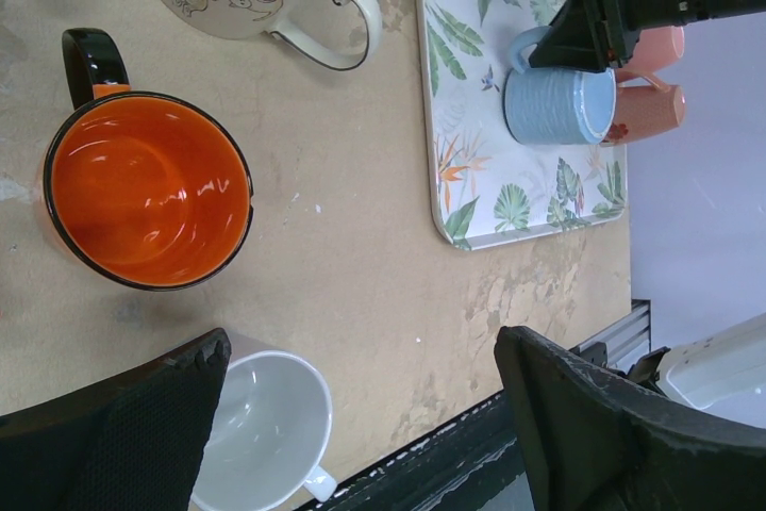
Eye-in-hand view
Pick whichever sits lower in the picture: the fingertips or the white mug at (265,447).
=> the white mug at (265,447)
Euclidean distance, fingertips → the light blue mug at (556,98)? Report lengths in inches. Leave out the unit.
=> 15.7
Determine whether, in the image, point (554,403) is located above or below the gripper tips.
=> below
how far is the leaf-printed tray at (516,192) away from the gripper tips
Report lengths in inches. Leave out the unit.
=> 16.8
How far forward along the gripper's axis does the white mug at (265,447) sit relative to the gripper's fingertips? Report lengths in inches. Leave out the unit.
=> 1.0
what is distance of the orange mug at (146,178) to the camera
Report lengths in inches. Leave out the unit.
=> 10.6
